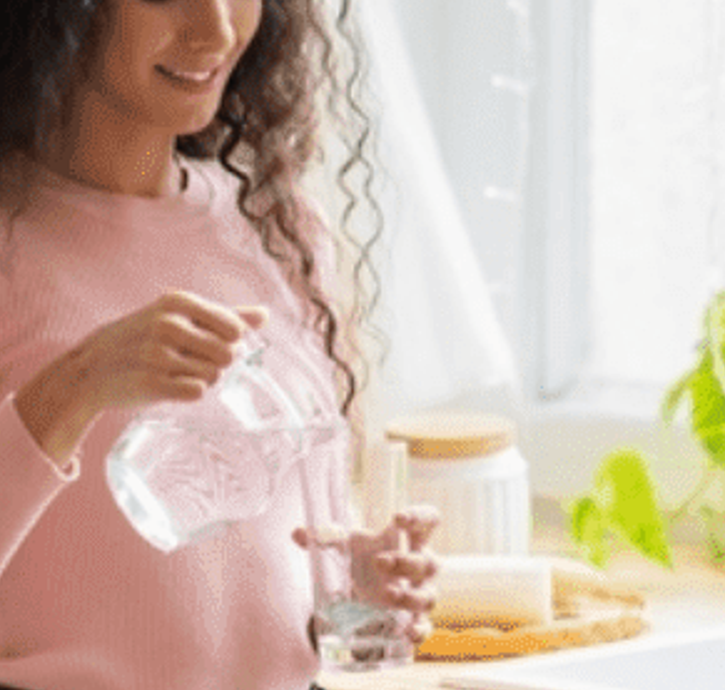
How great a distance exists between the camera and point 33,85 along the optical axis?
2.20 m

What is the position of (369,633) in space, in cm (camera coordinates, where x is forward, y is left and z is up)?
(225, -1, -20)

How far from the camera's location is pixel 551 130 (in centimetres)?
350

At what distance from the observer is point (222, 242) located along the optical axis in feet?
7.66

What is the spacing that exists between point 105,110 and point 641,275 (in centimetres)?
127

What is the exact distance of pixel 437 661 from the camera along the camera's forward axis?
2757 millimetres

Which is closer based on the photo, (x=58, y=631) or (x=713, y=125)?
(x=58, y=631)

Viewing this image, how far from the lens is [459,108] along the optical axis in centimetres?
357

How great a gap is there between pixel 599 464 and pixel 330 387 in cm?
110

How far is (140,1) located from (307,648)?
46cm

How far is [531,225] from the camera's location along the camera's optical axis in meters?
3.51

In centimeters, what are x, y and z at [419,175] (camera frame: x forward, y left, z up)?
(334, -6, 17)

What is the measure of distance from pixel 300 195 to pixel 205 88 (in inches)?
8.4

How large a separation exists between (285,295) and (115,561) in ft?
0.86

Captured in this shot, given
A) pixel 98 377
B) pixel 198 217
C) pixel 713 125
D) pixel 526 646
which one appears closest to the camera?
pixel 98 377

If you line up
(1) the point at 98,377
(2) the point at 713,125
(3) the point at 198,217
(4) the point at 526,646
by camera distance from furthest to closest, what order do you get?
(2) the point at 713,125 > (4) the point at 526,646 > (3) the point at 198,217 > (1) the point at 98,377

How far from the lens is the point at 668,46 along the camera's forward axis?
3.39 metres

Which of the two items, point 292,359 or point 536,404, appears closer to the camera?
point 292,359

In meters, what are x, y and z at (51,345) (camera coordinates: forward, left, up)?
(2.19, 0.21, 0.00)

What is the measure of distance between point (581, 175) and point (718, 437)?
1.32 feet

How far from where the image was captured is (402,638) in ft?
7.46

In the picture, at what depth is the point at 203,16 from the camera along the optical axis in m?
2.20
